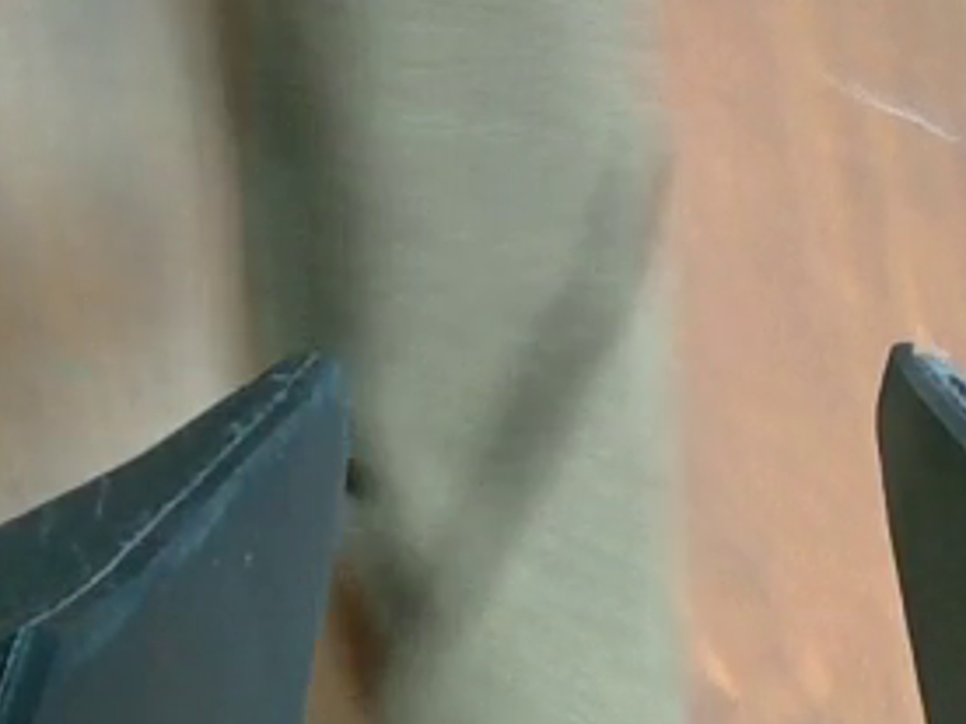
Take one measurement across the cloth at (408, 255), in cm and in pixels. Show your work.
Actual size ≈ 7.3 cm
Endpoints: (250, 269), (655, 234)
Size in pixels = √((655 − 250)² + (269 − 234)²) = 407 px
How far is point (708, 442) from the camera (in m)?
0.306
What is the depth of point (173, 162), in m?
0.235
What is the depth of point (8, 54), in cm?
22.0
